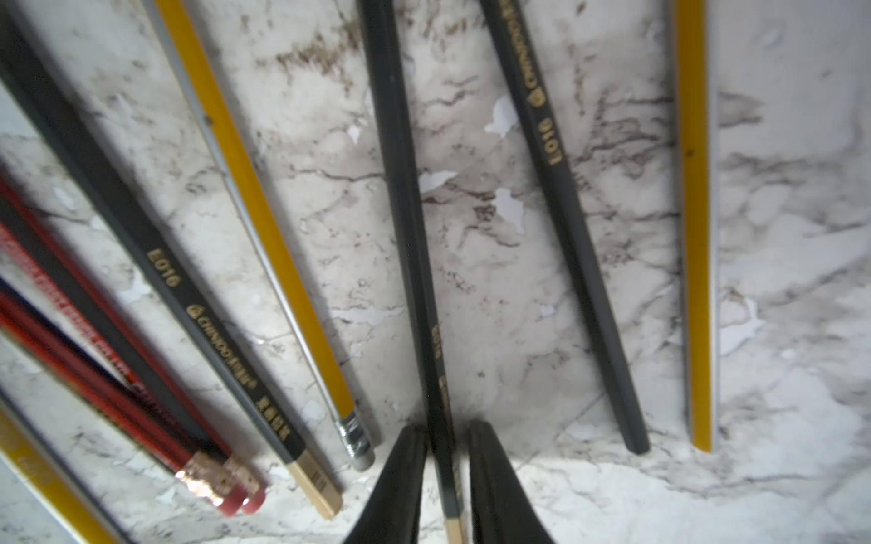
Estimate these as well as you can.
Is the pointing axis of your fingers within 1.8 in of the black pencil at x=409, y=211? Write 1 for yes and 0 for no.
=> 0
Where along the depth axis is the black pencil at x=409, y=211, counting from the camera? (in inches) No need to be exact.
=> 3
